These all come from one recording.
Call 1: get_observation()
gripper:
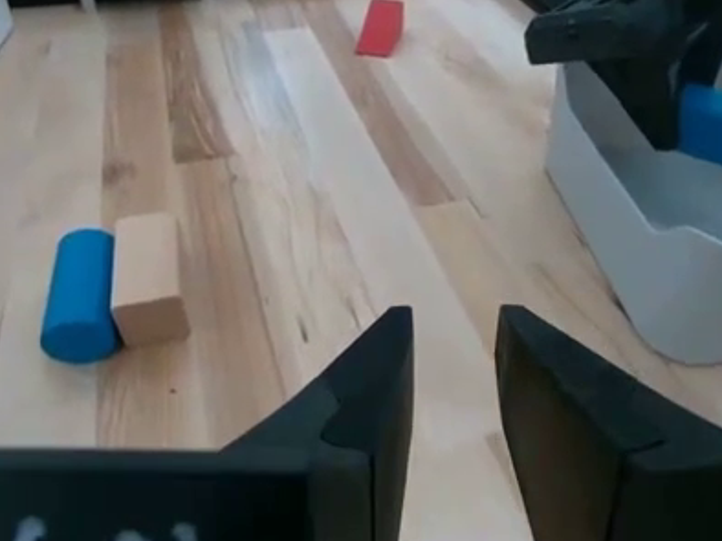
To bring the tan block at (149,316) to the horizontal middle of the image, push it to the right.
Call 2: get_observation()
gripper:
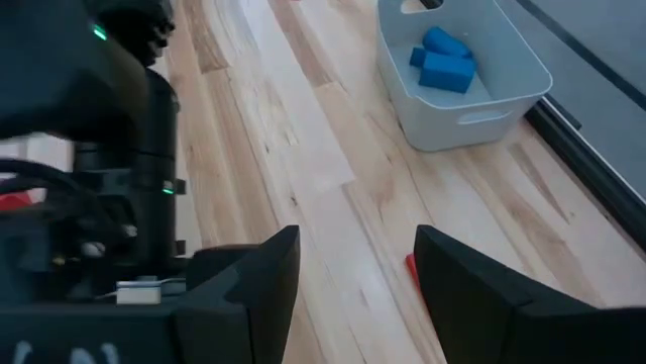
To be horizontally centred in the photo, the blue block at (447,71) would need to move left.
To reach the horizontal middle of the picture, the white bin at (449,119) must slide left.
